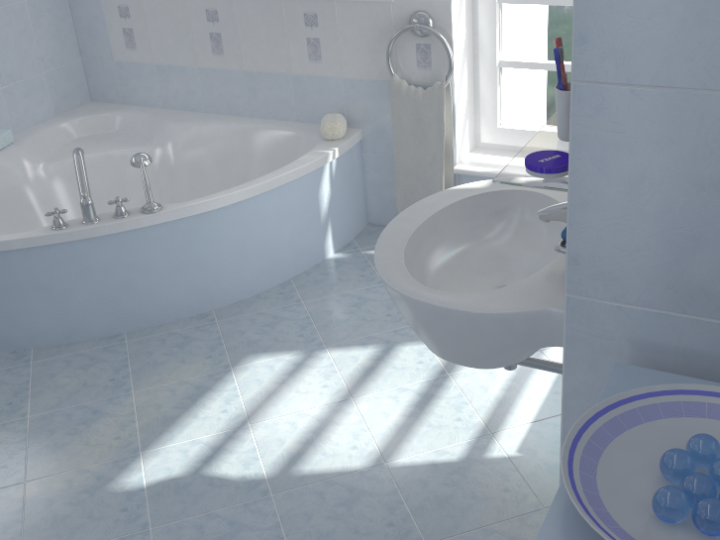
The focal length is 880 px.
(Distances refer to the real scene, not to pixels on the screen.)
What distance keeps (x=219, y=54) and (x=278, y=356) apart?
1563 millimetres

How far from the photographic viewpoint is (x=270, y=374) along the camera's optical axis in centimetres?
298

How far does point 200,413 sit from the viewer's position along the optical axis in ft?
9.24

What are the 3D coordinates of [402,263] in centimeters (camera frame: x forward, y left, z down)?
(181, -9, -1)

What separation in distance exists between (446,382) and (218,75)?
6.30ft

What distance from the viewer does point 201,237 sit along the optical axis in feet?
10.6

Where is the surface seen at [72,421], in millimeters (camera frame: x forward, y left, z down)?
(2838, 917, 483)

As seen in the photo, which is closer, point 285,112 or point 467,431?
point 467,431

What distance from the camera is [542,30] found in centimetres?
339

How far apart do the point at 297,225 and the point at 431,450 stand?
1.26m

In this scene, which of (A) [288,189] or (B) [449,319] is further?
(A) [288,189]

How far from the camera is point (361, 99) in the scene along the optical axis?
3681 mm

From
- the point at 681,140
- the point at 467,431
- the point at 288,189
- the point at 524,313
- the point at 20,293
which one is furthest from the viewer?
the point at 288,189

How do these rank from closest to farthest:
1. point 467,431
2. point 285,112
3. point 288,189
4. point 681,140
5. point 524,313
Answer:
point 681,140 → point 524,313 → point 467,431 → point 288,189 → point 285,112

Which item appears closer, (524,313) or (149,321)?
(524,313)

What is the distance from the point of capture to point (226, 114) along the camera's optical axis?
4.06m

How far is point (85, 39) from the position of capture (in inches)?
168

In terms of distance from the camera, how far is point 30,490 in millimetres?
2563

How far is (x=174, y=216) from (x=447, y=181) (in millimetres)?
1143

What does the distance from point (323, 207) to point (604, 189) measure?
7.93 ft

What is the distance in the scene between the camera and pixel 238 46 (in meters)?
3.86

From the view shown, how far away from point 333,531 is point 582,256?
1305mm

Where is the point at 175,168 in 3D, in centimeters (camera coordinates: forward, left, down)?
(399, 83, -46)
